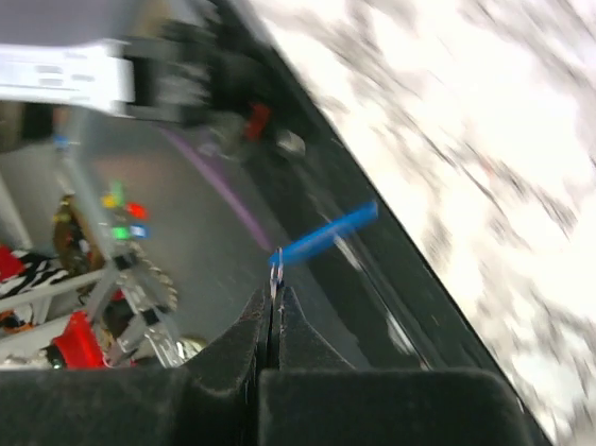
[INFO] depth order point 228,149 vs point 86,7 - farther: point 86,7
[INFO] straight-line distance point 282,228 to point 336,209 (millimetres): 83
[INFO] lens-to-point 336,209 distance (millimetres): 431
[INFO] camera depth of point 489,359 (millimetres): 362
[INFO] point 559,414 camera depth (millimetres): 331
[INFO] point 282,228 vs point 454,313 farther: point 282,228
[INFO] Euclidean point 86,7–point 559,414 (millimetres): 743
